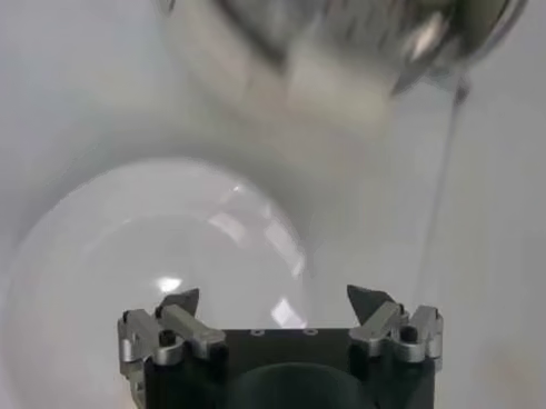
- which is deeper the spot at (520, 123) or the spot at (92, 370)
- the spot at (520, 123)
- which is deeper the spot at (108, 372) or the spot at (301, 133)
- the spot at (301, 133)
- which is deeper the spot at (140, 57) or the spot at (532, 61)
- the spot at (532, 61)
